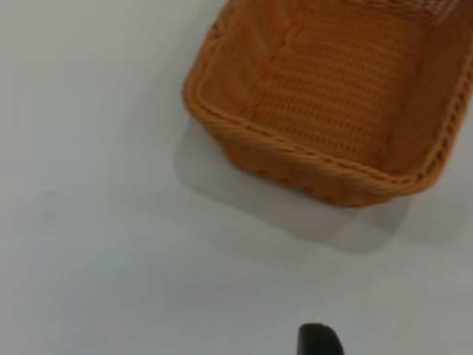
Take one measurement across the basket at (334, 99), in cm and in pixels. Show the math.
Physical size ~ 20.2 cm
Opposite edges: (185, 103), (467, 103)
Size in the image = 467 - 185 = 282 px
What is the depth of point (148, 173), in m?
0.508
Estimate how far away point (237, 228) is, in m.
0.483
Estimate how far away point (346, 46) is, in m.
0.551
